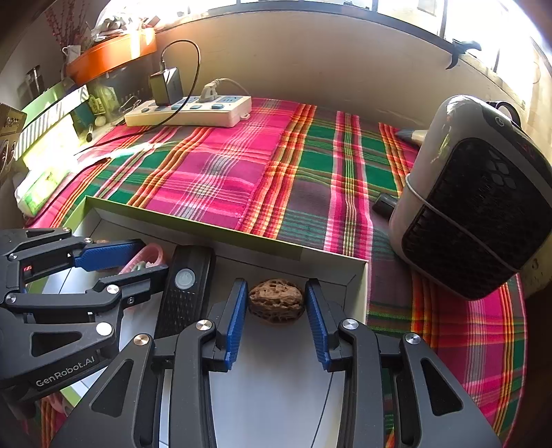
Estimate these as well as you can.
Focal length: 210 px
Of the two, the point at (436, 331) and the point at (252, 89), which is closest to the camera?
Answer: the point at (436, 331)
I'd like to know how much farther the point at (416, 127) is than the point at (377, 175) from where the camera is.
Answer: 11.5 centimetres
Which is at less depth: the point at (162, 203) or the point at (130, 168)?
Answer: the point at (162, 203)
Depth of the point at (289, 261) from the viewer?
Answer: 12.5 centimetres
